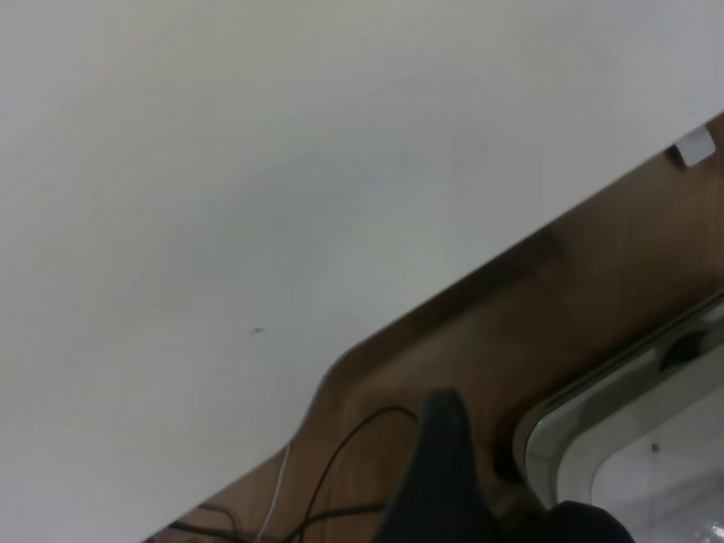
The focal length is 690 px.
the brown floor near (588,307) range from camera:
44.8 cm
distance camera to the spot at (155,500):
31.4 cm
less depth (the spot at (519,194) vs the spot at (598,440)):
The spot at (519,194)
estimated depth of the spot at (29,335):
32.4 cm
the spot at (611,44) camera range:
35.9 cm
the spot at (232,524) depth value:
42.7 cm
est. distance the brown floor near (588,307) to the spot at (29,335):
32.3 cm
